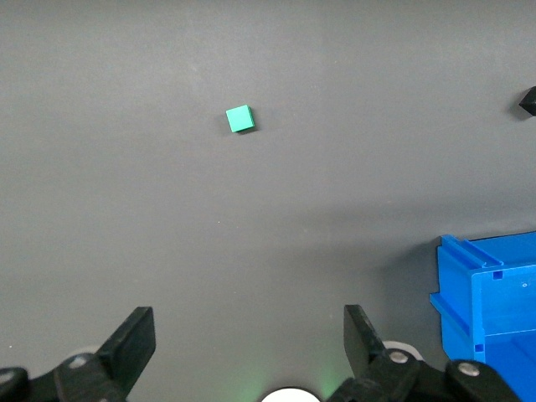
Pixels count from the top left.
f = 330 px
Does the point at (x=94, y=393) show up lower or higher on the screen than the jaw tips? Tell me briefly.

In the camera image, the point at (x=94, y=393) appears lower than the jaw tips.

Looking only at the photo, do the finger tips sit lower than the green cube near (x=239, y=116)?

Yes.

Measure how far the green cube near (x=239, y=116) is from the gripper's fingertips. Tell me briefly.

409 millimetres in a straight line.

